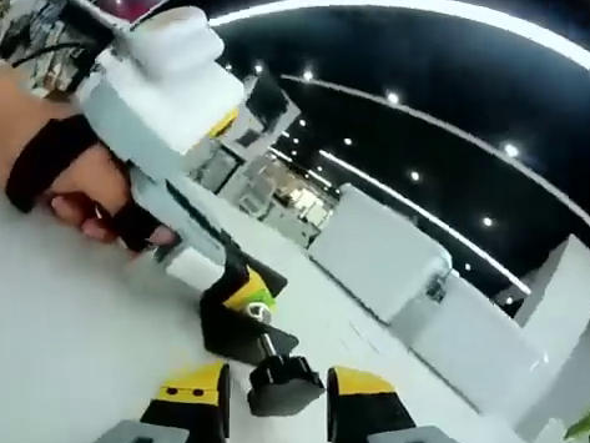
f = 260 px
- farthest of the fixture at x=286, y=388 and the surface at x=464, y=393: the surface at x=464, y=393
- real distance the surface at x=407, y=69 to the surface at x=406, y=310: 114.5 inches
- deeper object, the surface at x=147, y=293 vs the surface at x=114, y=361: the surface at x=147, y=293
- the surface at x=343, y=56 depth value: 119.5 inches
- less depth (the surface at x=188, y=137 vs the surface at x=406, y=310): the surface at x=188, y=137
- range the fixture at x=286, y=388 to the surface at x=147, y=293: 4.1 inches
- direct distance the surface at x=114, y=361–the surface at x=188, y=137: 4.2 inches
